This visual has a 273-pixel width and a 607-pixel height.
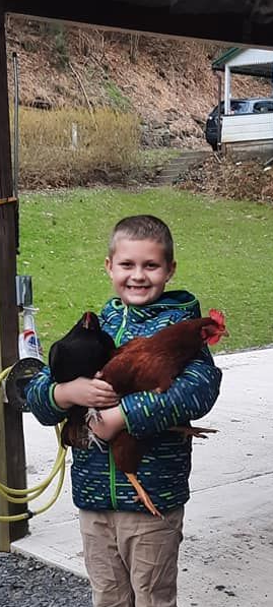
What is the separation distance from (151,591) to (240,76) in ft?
119

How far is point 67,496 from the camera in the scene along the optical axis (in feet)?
16.3

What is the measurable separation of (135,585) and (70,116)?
1975 centimetres

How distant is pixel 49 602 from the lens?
11.7ft

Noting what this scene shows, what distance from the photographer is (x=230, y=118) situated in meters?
23.0

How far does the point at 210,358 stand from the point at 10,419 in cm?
178

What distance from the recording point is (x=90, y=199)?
19.7 metres

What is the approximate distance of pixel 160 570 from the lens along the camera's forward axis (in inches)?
98.0

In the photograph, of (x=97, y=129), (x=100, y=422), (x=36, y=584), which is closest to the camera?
(x=100, y=422)

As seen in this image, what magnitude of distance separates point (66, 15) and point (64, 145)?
1698 centimetres

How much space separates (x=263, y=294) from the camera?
13.6m

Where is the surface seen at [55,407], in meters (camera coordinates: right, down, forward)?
(-0.21, 0.27, 2.51)

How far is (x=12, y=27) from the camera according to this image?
99.5 feet

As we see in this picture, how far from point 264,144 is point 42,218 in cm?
688

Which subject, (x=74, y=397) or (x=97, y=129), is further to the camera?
(x=97, y=129)

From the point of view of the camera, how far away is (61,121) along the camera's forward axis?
2136 cm

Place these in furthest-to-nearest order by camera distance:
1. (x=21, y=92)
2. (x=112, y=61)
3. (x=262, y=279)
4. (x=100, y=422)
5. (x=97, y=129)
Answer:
(x=112, y=61) → (x=21, y=92) → (x=97, y=129) → (x=262, y=279) → (x=100, y=422)

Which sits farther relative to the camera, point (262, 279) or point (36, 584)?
point (262, 279)

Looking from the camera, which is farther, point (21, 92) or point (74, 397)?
point (21, 92)

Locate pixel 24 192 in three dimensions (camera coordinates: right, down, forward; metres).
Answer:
(-2.18, -2.12, 19.94)

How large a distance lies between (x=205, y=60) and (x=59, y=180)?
55.2ft

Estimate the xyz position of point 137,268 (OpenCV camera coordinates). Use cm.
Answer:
(0, -8, 246)

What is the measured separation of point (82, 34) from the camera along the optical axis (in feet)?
108
